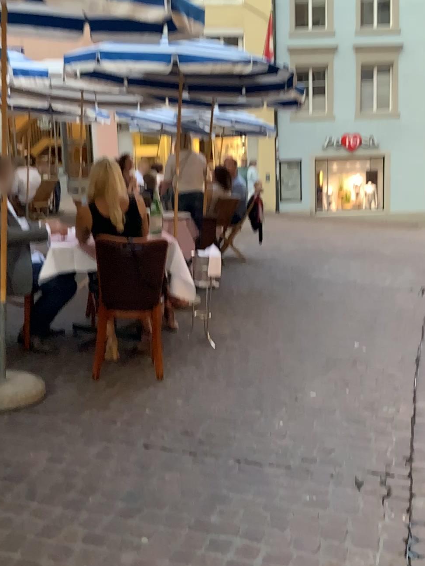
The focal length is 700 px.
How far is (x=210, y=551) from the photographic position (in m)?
2.37

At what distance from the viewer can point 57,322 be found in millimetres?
4638

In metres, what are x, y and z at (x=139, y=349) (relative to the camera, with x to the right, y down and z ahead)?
(-0.47, 0.42, 4.51)

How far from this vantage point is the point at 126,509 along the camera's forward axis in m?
2.63

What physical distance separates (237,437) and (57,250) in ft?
6.13

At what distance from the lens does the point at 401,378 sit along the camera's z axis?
13.2 feet

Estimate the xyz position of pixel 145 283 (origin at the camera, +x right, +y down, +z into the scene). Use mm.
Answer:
(-391, 3, 4121)

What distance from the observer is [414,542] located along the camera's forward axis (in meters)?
2.44

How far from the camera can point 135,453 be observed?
3.07 meters

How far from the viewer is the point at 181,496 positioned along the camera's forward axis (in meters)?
2.72

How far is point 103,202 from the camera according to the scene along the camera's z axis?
414 cm

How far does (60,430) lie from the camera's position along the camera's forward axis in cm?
328

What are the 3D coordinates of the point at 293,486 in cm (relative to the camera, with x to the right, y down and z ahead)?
(32, 80, 281)
